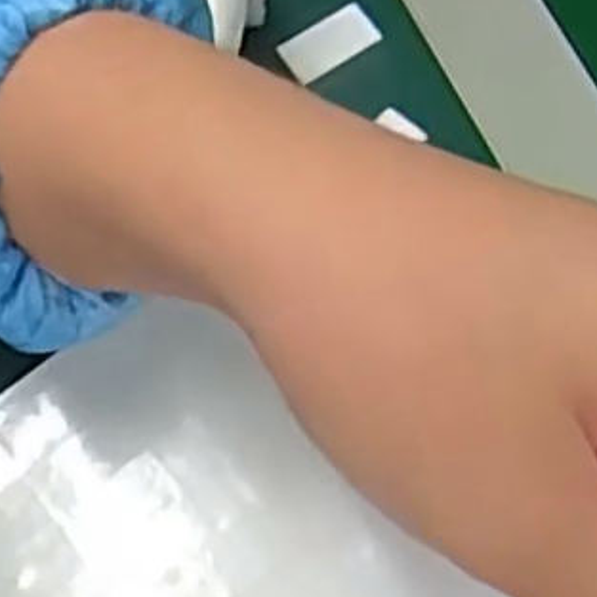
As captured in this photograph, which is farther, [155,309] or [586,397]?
[155,309]

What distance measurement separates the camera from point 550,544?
0.205 metres

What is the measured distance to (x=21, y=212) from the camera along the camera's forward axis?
242 mm

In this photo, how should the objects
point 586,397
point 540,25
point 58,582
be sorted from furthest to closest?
point 540,25, point 58,582, point 586,397

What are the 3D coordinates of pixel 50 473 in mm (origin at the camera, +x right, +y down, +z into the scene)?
(-66, 47, 338)

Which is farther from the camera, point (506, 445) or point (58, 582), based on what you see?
point (58, 582)

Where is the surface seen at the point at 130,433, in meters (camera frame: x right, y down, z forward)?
(-0.045, 0.036, 0.341)

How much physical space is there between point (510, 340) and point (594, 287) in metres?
0.016

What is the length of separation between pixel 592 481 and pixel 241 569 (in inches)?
5.92

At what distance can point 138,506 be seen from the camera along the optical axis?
33.7 cm

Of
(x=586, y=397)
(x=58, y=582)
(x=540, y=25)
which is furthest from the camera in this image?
(x=540, y=25)

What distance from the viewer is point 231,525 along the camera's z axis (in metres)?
0.335

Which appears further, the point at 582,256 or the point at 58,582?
the point at 58,582

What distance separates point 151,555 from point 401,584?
6.6cm

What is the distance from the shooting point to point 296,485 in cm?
33.8

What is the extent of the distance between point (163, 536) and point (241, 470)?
27mm

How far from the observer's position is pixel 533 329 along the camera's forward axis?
0.193 metres

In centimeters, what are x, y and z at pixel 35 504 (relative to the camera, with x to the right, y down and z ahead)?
(-6.9, 5.4, 33.6)

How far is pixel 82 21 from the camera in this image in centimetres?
23.6

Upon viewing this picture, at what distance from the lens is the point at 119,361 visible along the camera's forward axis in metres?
0.345

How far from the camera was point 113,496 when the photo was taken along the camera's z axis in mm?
338

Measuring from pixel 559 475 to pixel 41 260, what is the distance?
114 mm

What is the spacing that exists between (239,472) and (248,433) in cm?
1.0
